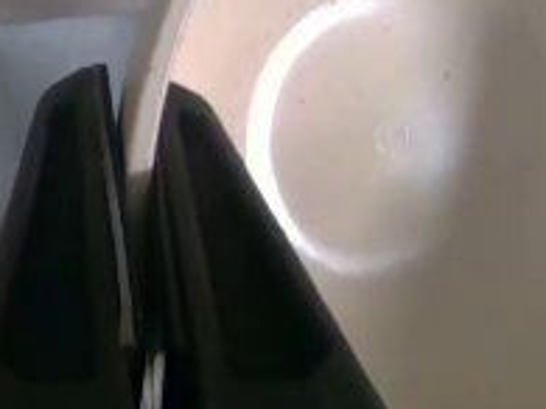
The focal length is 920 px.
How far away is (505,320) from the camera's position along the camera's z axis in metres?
0.188

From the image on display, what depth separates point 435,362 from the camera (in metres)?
0.184

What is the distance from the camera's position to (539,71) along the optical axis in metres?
0.184

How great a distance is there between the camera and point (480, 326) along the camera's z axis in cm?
18.8

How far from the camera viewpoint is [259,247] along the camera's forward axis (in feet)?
0.315

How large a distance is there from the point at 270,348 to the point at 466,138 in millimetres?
108

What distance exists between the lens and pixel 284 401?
81mm

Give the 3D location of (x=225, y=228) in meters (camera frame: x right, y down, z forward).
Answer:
(-0.005, 0.002, 0.097)

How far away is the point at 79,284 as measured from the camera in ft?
0.288

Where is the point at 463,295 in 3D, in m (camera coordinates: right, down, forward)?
(0.035, 0.017, 0.188)

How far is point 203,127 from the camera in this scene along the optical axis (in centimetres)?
10.8

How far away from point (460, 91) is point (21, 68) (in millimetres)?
681

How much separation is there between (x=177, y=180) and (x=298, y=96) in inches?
2.82

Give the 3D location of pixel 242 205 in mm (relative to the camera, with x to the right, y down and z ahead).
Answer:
(-4, 0, 100)

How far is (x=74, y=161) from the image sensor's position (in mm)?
100

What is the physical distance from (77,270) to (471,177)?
0.113 meters

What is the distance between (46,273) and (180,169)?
0.071ft
